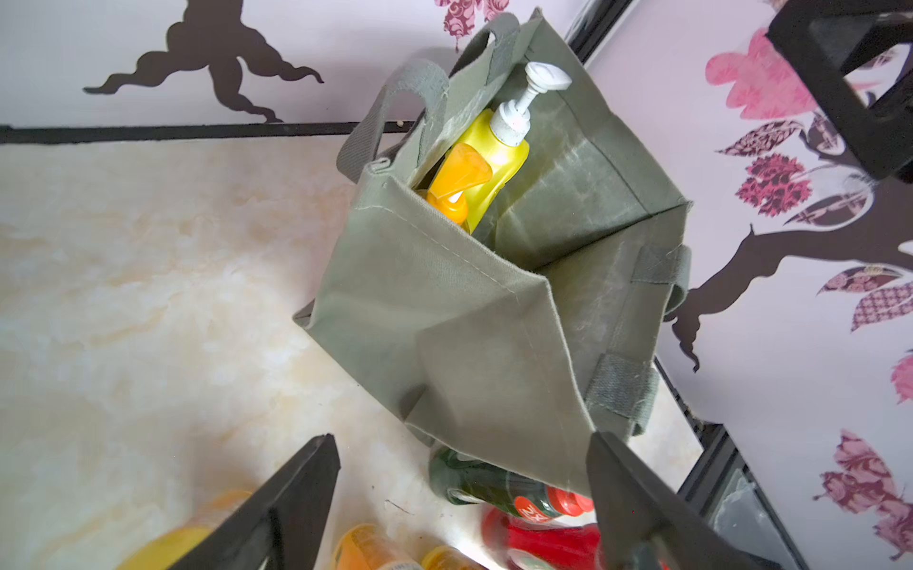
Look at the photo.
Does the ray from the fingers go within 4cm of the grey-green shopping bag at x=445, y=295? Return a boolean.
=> True
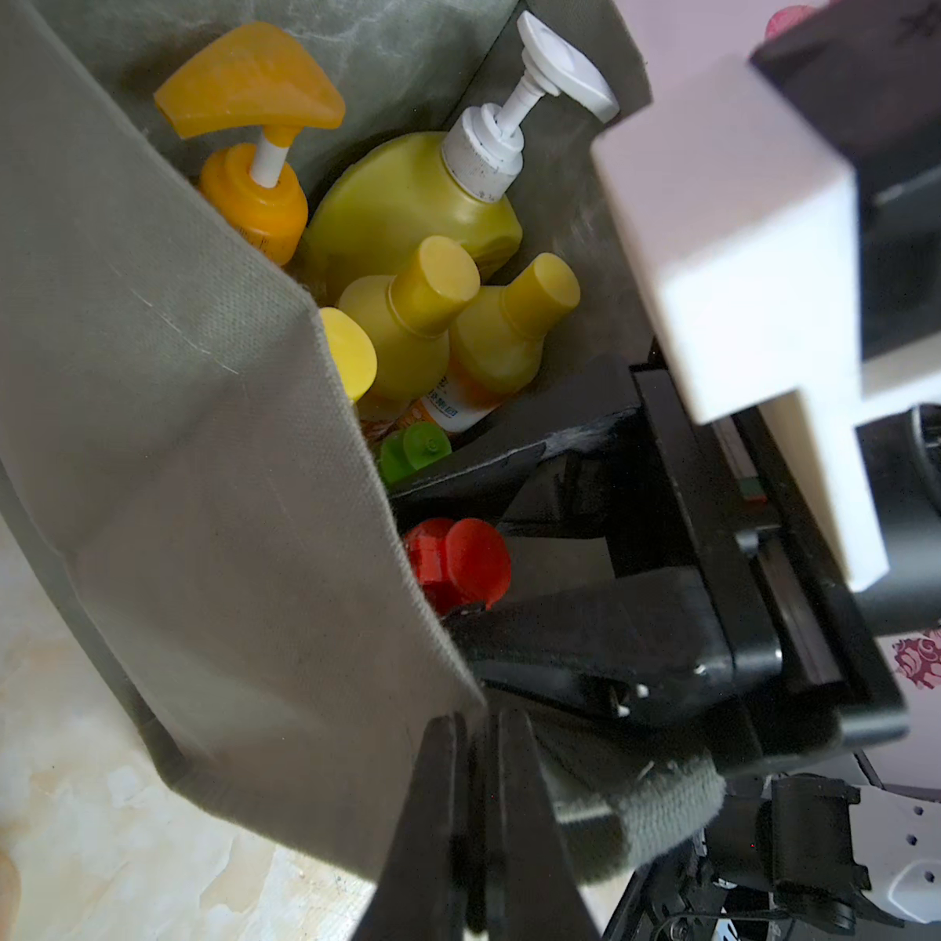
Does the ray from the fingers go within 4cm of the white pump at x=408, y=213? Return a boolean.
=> False
